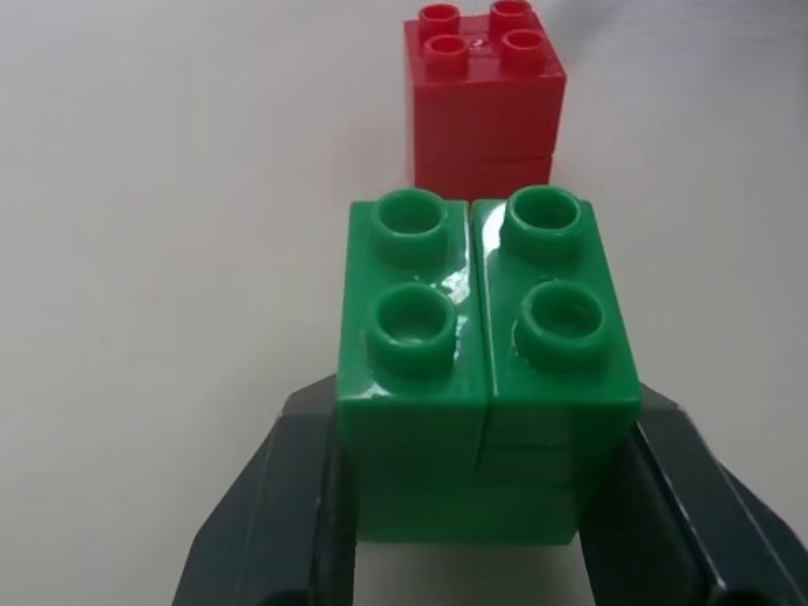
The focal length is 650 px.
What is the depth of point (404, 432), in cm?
7.4
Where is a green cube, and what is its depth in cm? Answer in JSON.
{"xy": [413, 374], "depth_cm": 7.1}
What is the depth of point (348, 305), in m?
0.080
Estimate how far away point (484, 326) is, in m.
0.076
